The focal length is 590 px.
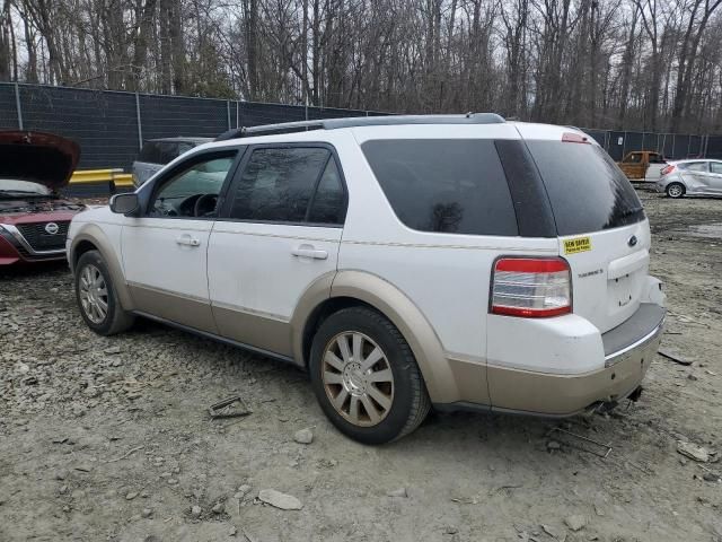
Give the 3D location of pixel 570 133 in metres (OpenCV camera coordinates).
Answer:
(1.11, -0.73, 3.12)

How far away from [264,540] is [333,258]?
4.67ft

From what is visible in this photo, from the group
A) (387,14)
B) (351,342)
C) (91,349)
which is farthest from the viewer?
(387,14)

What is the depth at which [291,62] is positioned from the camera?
77.7 ft

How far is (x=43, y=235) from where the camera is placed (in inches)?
264

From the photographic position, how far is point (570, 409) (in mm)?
2668

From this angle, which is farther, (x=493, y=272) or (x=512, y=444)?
(x=512, y=444)

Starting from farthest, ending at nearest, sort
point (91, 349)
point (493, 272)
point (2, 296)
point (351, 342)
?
point (2, 296) → point (91, 349) → point (351, 342) → point (493, 272)

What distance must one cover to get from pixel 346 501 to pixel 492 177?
168cm

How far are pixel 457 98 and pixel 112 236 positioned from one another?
24233mm

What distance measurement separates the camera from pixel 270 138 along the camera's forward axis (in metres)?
3.75

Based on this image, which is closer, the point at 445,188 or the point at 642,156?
the point at 445,188

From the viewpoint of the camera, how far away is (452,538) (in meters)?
2.54

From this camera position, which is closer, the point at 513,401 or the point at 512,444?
the point at 513,401

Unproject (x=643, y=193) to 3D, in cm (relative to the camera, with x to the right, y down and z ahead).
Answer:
(1094, -299, 2272)

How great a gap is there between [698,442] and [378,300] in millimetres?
2050

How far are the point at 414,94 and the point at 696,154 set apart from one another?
26.0 meters

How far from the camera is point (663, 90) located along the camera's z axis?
4600cm

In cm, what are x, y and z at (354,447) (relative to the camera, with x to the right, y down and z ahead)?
(-3, 97, 323)

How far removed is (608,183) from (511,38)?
3419cm

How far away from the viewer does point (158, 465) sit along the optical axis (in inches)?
120

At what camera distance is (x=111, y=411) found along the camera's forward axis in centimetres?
364

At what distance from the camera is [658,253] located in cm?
949
